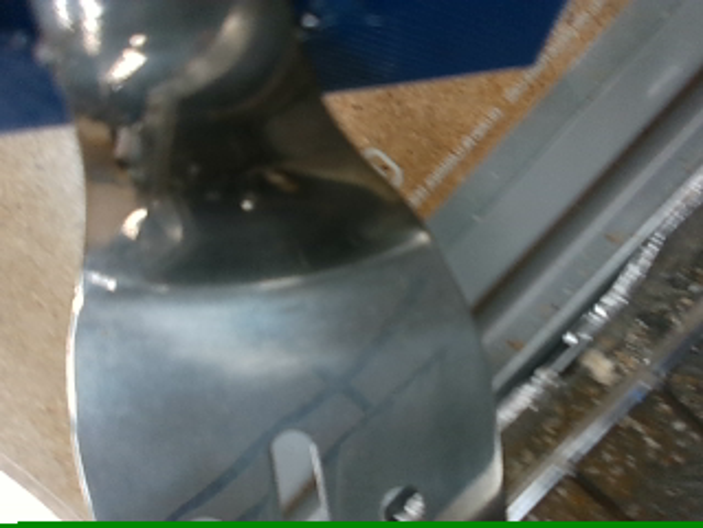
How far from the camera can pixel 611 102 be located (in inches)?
6.17

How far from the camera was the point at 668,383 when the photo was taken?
0.573ft

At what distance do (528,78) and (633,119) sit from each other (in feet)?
0.236

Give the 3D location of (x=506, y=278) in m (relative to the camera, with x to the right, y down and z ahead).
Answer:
(0.034, 0.004, 0.158)

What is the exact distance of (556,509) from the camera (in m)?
0.177

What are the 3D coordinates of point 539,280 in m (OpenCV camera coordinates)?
(0.040, 0.004, 0.151)

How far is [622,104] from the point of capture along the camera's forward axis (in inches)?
6.16

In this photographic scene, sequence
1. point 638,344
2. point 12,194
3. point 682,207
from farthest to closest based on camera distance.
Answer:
point 12,194 → point 638,344 → point 682,207

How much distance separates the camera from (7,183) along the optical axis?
0.215 meters

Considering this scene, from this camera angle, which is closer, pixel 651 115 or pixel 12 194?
pixel 651 115

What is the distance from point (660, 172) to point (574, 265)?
27mm

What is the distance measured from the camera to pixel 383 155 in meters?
0.223

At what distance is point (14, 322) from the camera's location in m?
0.223

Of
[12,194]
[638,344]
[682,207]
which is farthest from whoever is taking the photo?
[12,194]

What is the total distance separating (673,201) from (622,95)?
28 mm

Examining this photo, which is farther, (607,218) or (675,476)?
(675,476)

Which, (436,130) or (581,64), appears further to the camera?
(436,130)

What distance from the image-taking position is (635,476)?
17.8cm

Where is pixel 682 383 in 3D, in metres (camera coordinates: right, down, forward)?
(0.083, 0.032, 0.175)

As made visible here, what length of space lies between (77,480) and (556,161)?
0.192 m

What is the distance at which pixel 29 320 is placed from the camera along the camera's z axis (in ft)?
0.734

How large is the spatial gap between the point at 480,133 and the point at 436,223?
74mm
